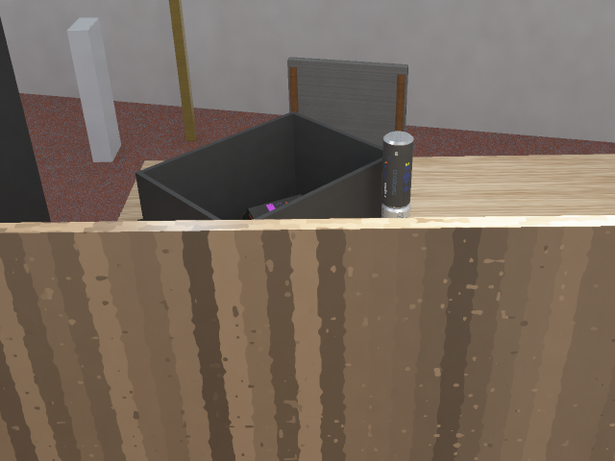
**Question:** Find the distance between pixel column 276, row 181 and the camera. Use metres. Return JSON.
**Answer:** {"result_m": 1.65}

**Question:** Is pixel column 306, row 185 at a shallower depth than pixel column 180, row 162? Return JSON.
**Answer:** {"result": false}

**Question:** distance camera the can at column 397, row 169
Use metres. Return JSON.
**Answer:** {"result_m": 1.30}

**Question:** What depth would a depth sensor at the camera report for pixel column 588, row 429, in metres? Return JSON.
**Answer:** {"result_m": 0.88}

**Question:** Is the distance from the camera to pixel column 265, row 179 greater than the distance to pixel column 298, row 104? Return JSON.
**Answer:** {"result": false}

